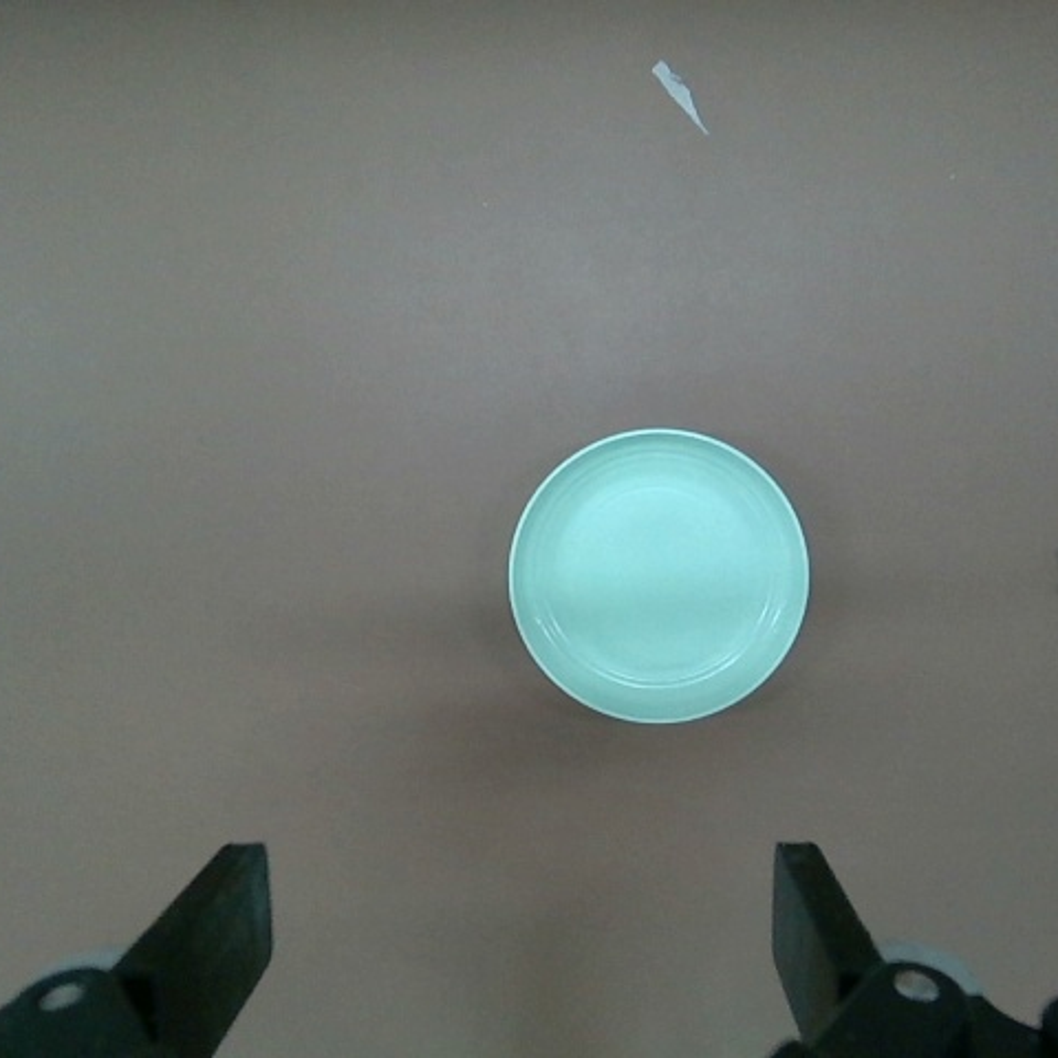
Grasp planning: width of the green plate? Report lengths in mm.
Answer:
196
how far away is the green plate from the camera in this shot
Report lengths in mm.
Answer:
583
